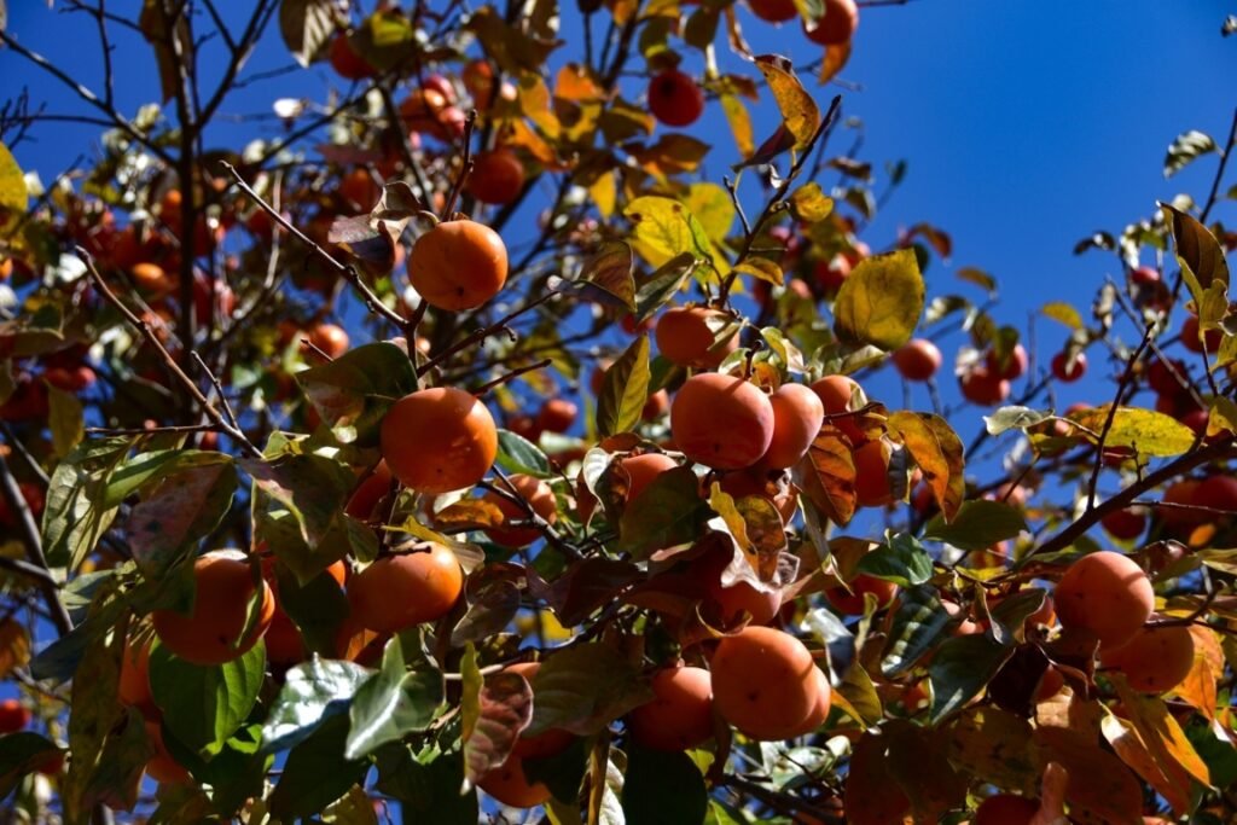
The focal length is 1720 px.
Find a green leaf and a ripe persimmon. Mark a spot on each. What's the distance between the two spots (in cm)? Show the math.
Green leaf: at (585, 689), depth ≈ 100.9 cm
Ripe persimmon: at (216, 613), depth ≈ 99.4 cm
Gap in the image plane ≈ 21.8 cm
Depth gap = 100.9 − 99.4 = 1.5 cm
Straight-line distance = √(gap in the image plane² + depth gap²) = √(21.8² + 1.5²) = 21.9 cm
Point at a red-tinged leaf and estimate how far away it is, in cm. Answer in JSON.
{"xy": [1161, 733], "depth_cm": 109.8}
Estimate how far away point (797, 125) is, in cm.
126.9
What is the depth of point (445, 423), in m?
1.008
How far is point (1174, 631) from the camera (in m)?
1.134
